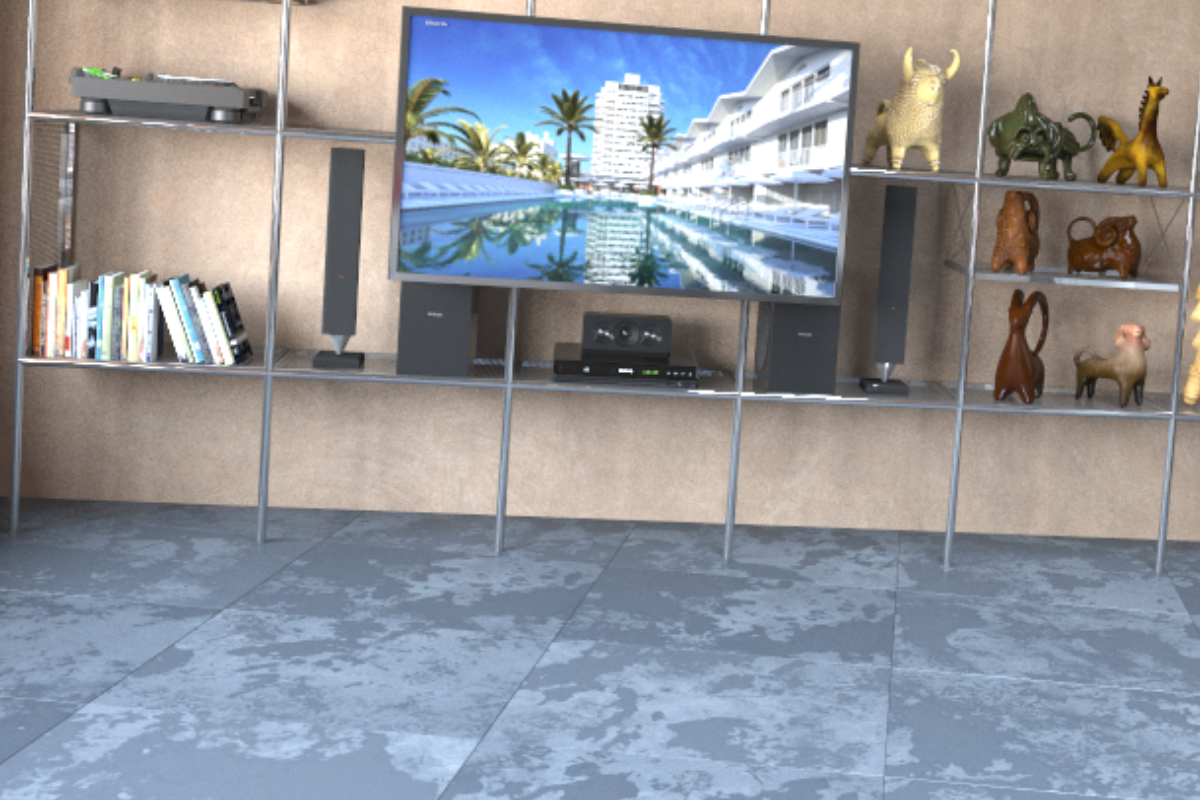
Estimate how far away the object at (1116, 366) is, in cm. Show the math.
Endpoints: (1125, 324), (1125, 407)
Real size: about 22.0 cm
Size in the image = 407 - 324 = 83 px
Focal length: about 1750 px
Depth = focal length * real size / size in the image = 1750 * 22.0 / 83 = 463.9 cm
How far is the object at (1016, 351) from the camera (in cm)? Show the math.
Endpoints: (1038, 289), (1024, 403)
Real size: about 29.9 cm
Size in the image = sqrt((1038 - 1024)^2 + (403 - 289)^2) = 115 px
Depth = focal length * real size / size in the image = 1750 * 29.9 / 115 = 455.0 cm
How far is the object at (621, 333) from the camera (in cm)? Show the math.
Endpoints: (582, 334), (671, 338)
Real size: about 22.8 cm
Size in the image = sqrt((671 - 582)^2 + (338 - 334)^2) = 89 px
Depth = focal length * real size / size in the image = 1750 * 22.8 / 89 = 448.3 cm
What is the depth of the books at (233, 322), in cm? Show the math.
Endpoints: (218, 284), (246, 362)
Real size: about 20.1 cm
Size in the image = sqrt((246 - 218)^2 + (362 - 284)^2) = 83 px
Depth = focal length * real size / size in the image = 1750 * 20.1 / 83 = 423.8 cm
